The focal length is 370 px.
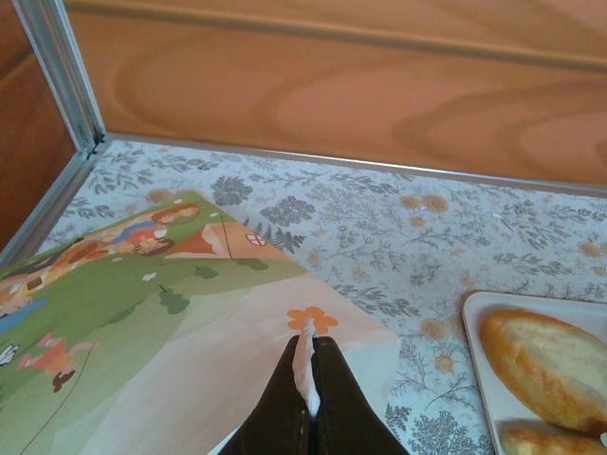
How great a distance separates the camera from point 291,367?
74 mm

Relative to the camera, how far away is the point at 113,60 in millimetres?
526

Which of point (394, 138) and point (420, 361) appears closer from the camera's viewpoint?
point (420, 361)

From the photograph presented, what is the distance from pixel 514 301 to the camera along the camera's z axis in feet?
1.444

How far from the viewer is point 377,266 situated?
18.17 inches

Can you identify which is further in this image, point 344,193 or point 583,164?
point 583,164

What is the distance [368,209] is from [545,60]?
31.6cm

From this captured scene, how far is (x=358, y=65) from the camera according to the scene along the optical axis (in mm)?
519

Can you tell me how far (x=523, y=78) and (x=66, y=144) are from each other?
68.3cm

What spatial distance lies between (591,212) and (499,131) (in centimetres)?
19.1

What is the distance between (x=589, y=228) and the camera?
54.6cm

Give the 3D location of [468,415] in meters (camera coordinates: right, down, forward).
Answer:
(0.157, 0.181, 0.351)

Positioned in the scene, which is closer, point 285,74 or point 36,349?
point 36,349

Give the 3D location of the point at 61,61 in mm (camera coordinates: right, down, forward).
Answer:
(-333, -227, 502)

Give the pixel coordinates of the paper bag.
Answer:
(179, 332)

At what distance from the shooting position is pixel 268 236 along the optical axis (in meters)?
0.476

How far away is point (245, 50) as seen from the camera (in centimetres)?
51.1

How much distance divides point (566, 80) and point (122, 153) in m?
0.655
